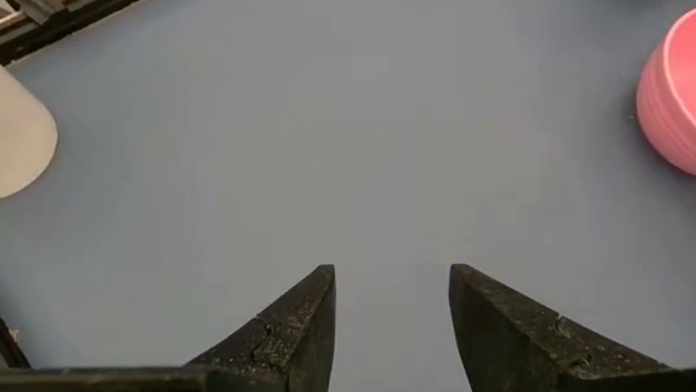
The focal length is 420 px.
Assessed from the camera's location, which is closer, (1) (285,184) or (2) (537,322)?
(2) (537,322)

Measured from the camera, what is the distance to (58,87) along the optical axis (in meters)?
0.354

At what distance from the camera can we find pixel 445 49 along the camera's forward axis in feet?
1.297

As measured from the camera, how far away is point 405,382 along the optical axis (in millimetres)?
292

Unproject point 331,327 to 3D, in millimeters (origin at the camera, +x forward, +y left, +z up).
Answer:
(91, 4, -29)

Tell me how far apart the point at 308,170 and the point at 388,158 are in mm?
68

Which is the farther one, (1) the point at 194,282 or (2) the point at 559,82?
(2) the point at 559,82

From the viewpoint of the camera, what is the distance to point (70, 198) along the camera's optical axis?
0.322 meters

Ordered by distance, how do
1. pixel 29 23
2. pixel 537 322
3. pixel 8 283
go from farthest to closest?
pixel 29 23
pixel 8 283
pixel 537 322

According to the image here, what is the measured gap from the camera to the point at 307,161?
34.6 cm

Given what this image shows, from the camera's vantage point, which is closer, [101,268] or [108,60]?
[101,268]

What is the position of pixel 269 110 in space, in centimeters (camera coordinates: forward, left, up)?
(36.0, 6.7, 7.2)

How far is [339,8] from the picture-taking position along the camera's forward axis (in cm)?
40.4

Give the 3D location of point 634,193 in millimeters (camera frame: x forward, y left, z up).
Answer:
(357, -249, 2)

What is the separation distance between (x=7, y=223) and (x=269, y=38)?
0.256m

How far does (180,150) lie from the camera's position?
13.47 inches

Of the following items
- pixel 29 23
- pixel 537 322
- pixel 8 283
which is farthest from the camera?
pixel 29 23

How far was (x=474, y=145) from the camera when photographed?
14.24 inches

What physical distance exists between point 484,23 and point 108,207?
37.4 cm

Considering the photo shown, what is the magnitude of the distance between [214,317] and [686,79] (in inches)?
18.14

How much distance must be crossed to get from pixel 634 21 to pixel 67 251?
560 millimetres

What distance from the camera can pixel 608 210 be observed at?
34.9 centimetres

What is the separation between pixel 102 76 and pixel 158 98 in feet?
0.172
